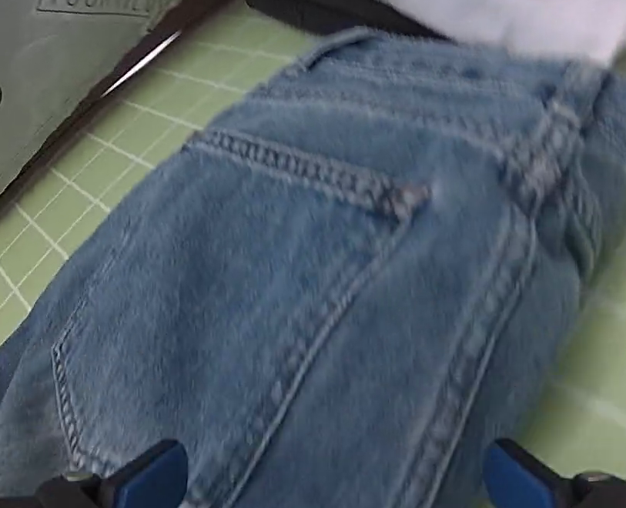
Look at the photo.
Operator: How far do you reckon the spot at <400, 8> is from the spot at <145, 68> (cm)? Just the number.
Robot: 24.7
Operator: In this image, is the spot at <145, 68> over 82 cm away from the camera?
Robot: No.
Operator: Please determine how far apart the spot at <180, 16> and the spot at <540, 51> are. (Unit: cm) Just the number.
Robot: 31.1
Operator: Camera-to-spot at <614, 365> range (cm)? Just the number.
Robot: 17.9
